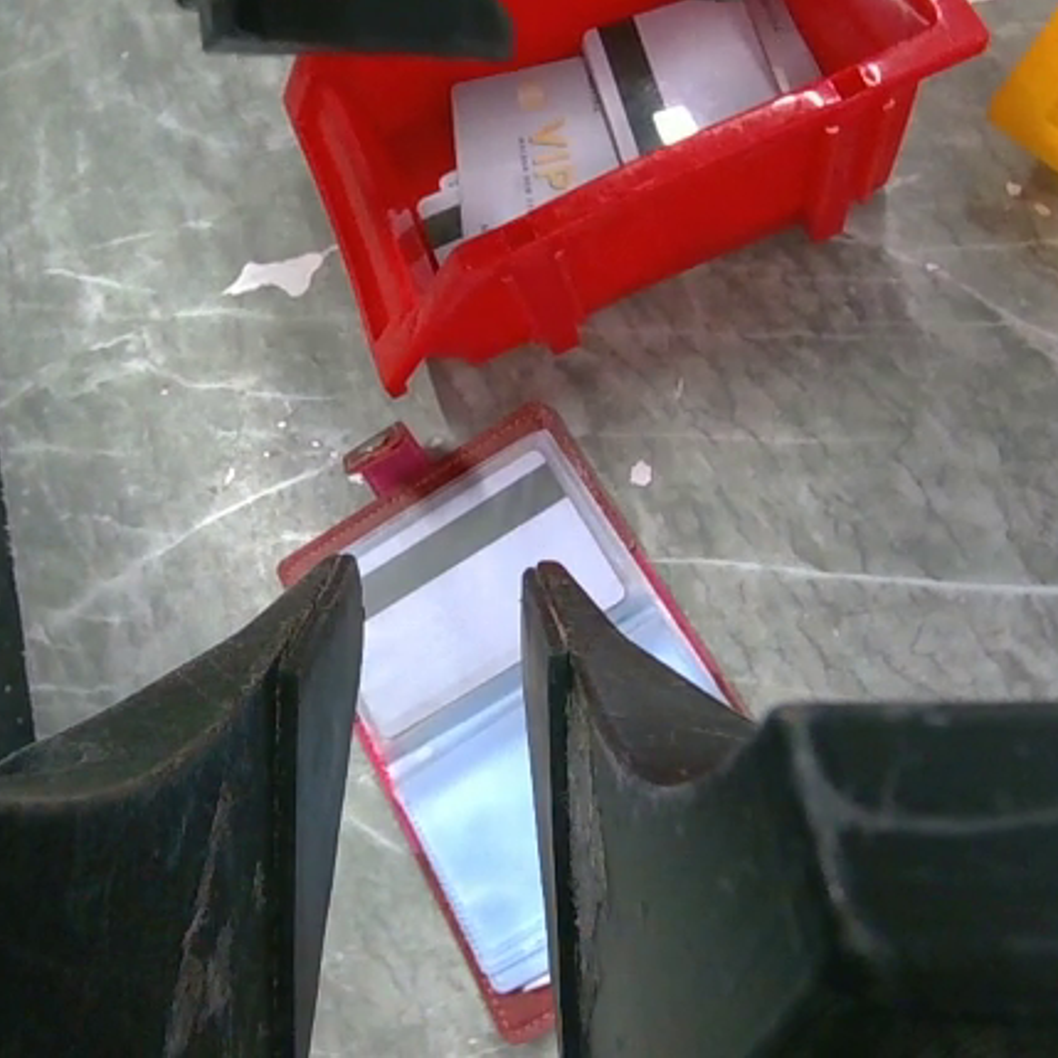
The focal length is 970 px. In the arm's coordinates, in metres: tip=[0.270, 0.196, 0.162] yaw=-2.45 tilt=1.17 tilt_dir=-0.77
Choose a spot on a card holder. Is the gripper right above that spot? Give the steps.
Card holder: at (455, 526)
Going straight down, the gripper lands at: (588, 647)
Offset right in the picture ≈ -0.040 m
Offset up in the picture ≈ 0.037 m
Picture right, in the arm's axes = (cos(yaw), sin(yaw)) = (cos(-2.45), sin(-2.45)) = (-0.770, -0.638)
Picture up, in the arm's axes = (-sin(yaw), cos(yaw)) = (0.638, -0.770)
Move = offset right * picture right + offset up * picture up = -0.040 * (-0.770, -0.638) + 0.037 * (0.638, -0.770) = (0.054, -0.003) m
New position = tip + move = (0.270, 0.196) + (0.054, -0.003) = (0.324, 0.193) m
Distance to move = sqrt(0.054^2 + (-0.003)^2) = 0.054 m
Lined up (within 0.02 m)? 0.054 >= 0.02, so no
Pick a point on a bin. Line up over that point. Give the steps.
Bin: at (884, 16)
Going straight down, the gripper lands at: (588, 647)
Offset right in the picture ≈ 0.093 m
Offset up in the picture ≈ 0.164 m
Picture right, in the arm's axes = (cos(yaw), sin(yaw)) = (cos(-2.45), sin(-2.45)) = (-0.770, -0.638)
Picture up, in the arm's axes = (-sin(yaw), cos(yaw)) = (0.638, -0.770)
Move = offset right * picture right + offset up * picture up = 0.093 * (-0.770, -0.638) + 0.164 * (0.638, -0.770) = (0.033, -0.186) m
New position = tip + move = (0.270, 0.196) + (0.033, -0.186) = (0.303, 0.010) m
Distance to move = sqrt(0.033^2 + (-0.186)^2) = 0.189 m
Lined up to begin with (within 0.02 m)? 0.189 >= 0.02, so no
